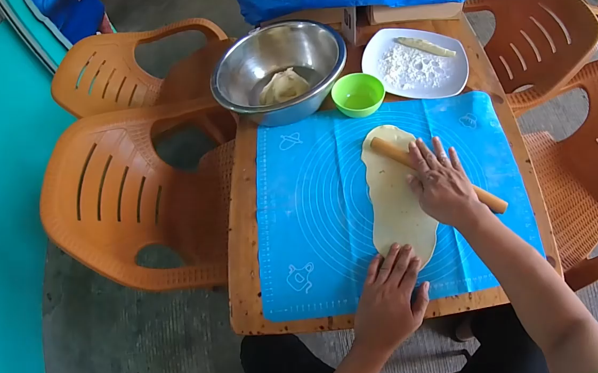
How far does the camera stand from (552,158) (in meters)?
0.828

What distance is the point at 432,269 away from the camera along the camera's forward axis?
18.93 inches

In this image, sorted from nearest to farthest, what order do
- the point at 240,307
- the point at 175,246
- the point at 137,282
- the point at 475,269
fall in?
the point at 475,269
the point at 240,307
the point at 137,282
the point at 175,246

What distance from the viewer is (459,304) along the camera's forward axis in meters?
0.448

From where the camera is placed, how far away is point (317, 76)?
0.674 m

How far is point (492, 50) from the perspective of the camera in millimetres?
982

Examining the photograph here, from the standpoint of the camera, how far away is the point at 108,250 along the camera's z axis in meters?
0.740

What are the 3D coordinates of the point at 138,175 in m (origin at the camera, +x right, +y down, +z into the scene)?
(-0.505, -0.044, 0.932)

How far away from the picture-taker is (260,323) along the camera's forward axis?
1.671 ft

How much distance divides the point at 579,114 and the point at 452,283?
4.656 feet

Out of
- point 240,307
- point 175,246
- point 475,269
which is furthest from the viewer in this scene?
point 175,246

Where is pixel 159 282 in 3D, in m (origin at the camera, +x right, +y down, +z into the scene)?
(-0.353, 0.221, 0.733)

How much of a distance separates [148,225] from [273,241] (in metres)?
0.538

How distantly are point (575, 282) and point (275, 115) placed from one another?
33.09 inches

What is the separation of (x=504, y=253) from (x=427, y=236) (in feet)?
0.508

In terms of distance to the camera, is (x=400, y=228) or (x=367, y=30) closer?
(x=400, y=228)

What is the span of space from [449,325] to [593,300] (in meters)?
0.634

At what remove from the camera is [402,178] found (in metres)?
0.557

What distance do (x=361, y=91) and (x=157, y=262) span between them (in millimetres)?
1122

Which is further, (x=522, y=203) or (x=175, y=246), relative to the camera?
(x=175, y=246)

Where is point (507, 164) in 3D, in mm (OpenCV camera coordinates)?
(386, -49, 525)

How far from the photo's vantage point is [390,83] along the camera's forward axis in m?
0.655
